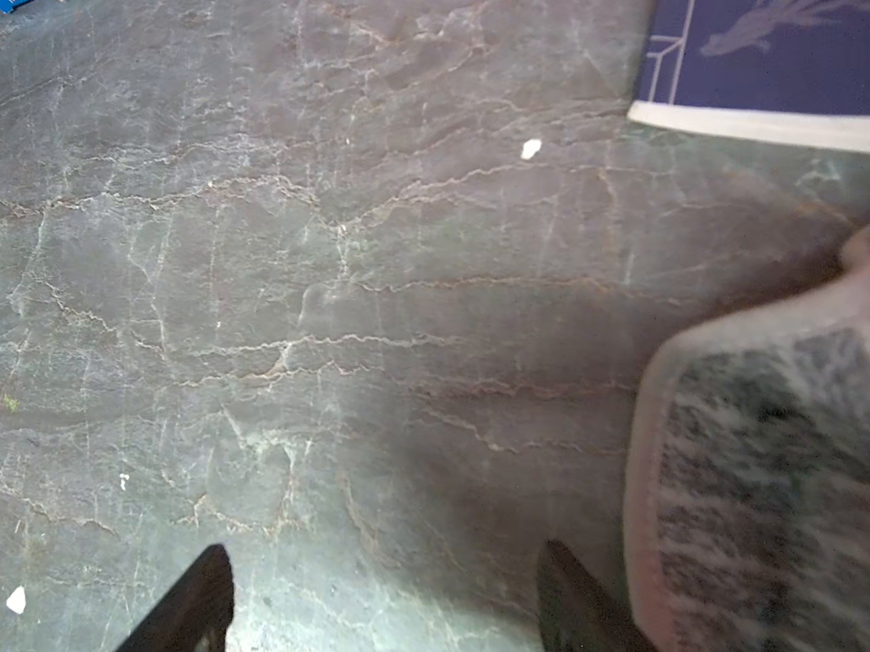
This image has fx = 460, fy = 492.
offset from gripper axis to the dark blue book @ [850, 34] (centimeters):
12.4 right and 9.7 up
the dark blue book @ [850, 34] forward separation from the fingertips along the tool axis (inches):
3.1
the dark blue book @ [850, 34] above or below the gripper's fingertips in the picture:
above
